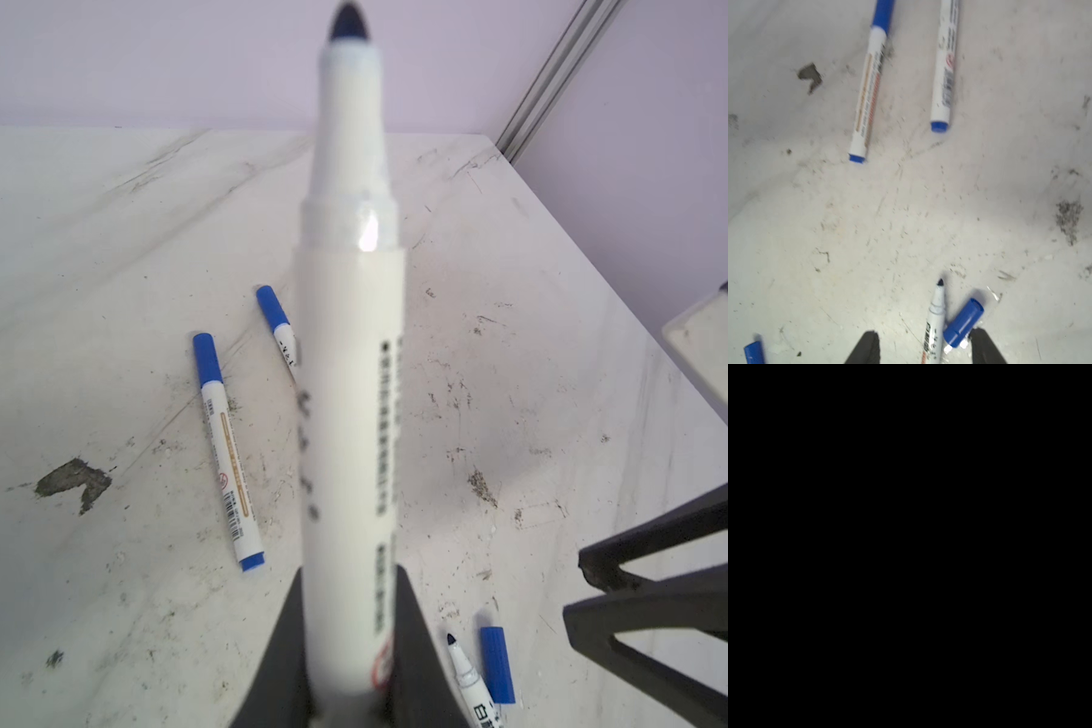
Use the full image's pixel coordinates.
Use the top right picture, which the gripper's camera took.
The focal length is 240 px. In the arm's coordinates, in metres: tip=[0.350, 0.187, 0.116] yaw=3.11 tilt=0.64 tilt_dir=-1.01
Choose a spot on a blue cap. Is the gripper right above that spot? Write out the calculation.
Blue cap: at (963, 323)
Where the gripper would land: (966, 282)
Offset right in the image ≈ 0.000 m
Offset up in the image ≈ -0.025 m
Image right, in the arm's axes = (cos(yaw), sin(yaw)) = (cos(3.11), sin(3.11)) = (-1.000, 0.032)
Image up, in the arm's axes = (-sin(yaw), cos(yaw)) = (-0.032, -1.000)
Move = offset right * image right + offset up * image up = 0.000 * (-1.000, 0.032) + (-0.025) * (-0.032, -1.000) = (0.001, 0.025) m
Target = tip + move = (0.350, 0.187) + (0.001, 0.025) = (0.351, 0.212) m
Length of the move = sqrt(0.001^2 + 0.025^2) = 0.025 m
Lined up (within 0.02 m)? 0.025 >= 0.02, so no
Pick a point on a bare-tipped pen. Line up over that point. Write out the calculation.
Bare-tipped pen: at (931, 350)
Where the gripper would land: (966, 282)
Offset right in the image ≈ -0.025 m
Offset up in the image ≈ -0.046 m
Image right, in the arm's axes = (cos(yaw), sin(yaw)) = (cos(3.11), sin(3.11)) = (-1.000, 0.032)
Image up, in the arm's axes = (-sin(yaw), cos(yaw)) = (-0.032, -1.000)
Move = offset right * image right + offset up * image up = -0.025 * (-1.000, 0.032) + (-0.046) * (-0.032, -1.000) = (0.026, 0.045) m
Target = tip + move = (0.350, 0.187) + (0.026, 0.045) = (0.376, 0.232) m
Length of the move = sqrt(0.026^2 + 0.045^2) = 0.052 m
Already lined up (within 0.02 m)? 0.052 >= 0.02, so no
